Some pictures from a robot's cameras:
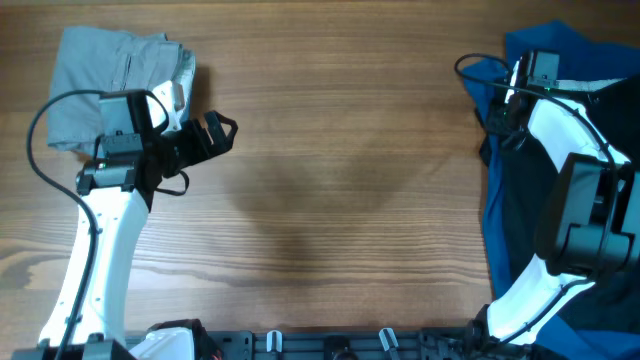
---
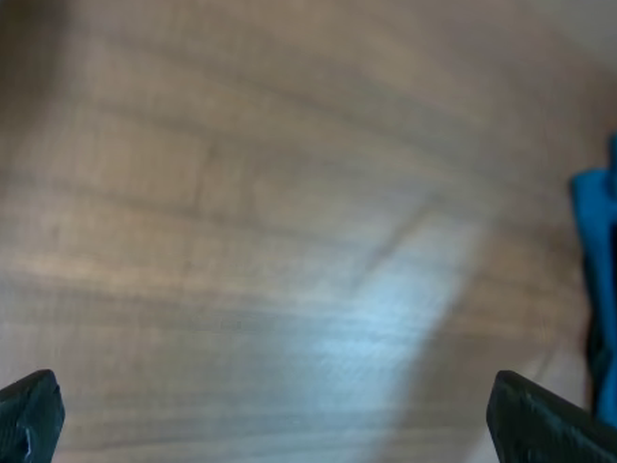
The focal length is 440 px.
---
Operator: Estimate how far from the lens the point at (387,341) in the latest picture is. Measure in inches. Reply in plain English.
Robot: About 14 in from the camera.
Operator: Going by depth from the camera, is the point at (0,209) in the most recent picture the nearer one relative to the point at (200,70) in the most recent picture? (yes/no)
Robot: yes
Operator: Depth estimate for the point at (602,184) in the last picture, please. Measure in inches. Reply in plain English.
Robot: Approximately 22 in.
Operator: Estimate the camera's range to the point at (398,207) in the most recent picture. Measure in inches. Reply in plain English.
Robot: Around 15 in.
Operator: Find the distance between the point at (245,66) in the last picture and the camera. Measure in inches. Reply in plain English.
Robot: Close to 12 in.
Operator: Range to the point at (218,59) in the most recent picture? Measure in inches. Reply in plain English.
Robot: The point at (218,59) in the most recent picture sits about 12 in away.
